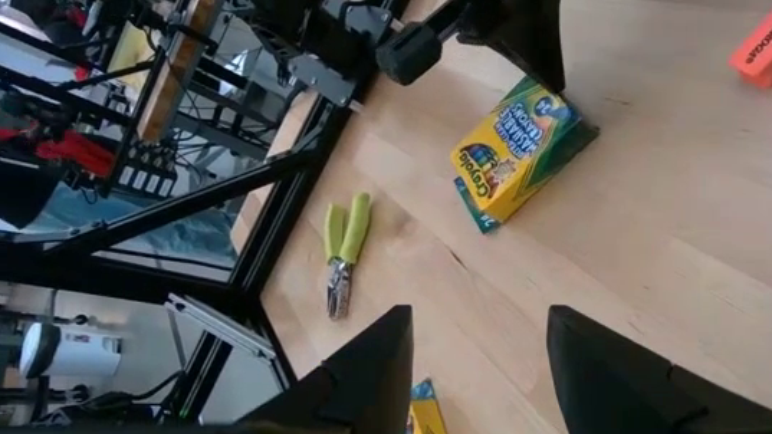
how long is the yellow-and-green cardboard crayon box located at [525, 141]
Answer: 10.7 cm.
